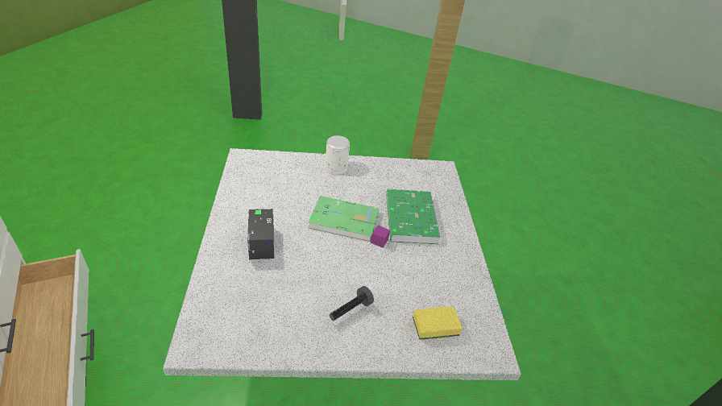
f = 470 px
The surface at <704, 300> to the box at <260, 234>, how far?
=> Somewhere around 7.3 ft.
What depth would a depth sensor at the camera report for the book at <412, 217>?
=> 4.5 ft.
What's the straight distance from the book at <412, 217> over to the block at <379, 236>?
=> About 0.5 ft.
